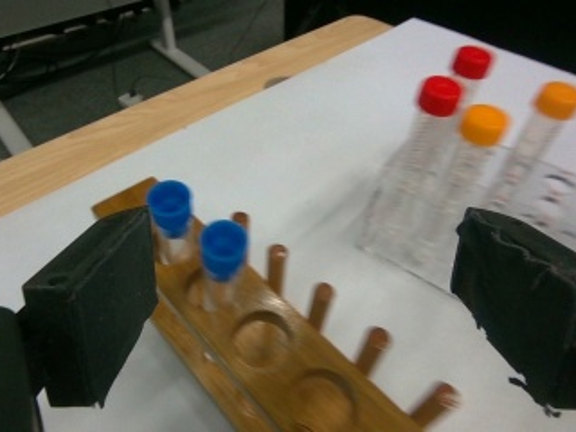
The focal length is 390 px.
What is the distance between the point at 198,150 and the wooden rack at 283,351, measured point to point?
a) 49.8 centimetres
b) 70.8 centimetres
c) 35.0 centimetres
d) 24.6 centimetres

d

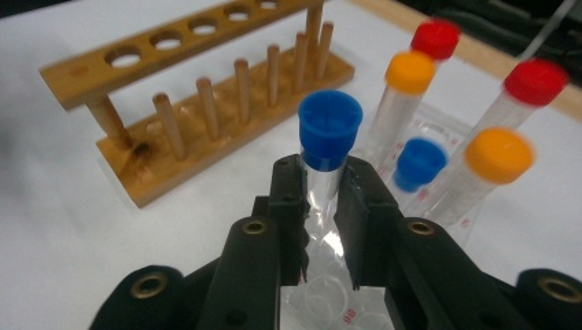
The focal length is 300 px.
What is the distance between the blue-capped tube at 328,134 and the point at 472,198, measured point to point?
a) 20.0 centimetres
b) 4.5 centimetres
c) 2.1 centimetres
d) 9.5 centimetres

d

